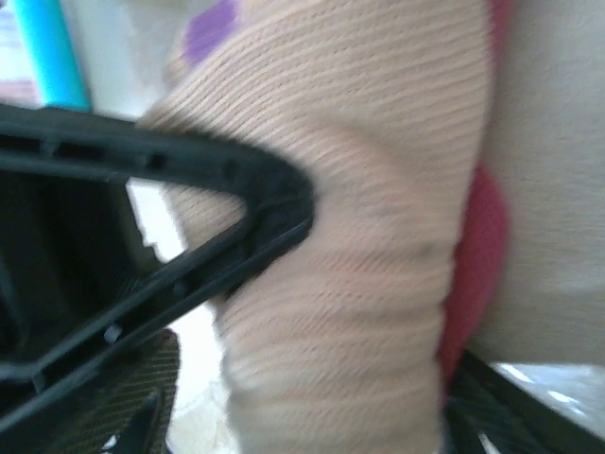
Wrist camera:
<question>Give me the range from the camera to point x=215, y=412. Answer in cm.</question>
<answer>24.9</answer>
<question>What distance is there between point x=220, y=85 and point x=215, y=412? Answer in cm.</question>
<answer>24.3</answer>
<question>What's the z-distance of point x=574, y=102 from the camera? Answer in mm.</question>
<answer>61</answer>
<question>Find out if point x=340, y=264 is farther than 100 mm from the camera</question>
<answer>No.</answer>
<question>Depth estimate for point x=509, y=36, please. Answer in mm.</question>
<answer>65</answer>
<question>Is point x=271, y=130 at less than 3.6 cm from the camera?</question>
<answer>No.</answer>
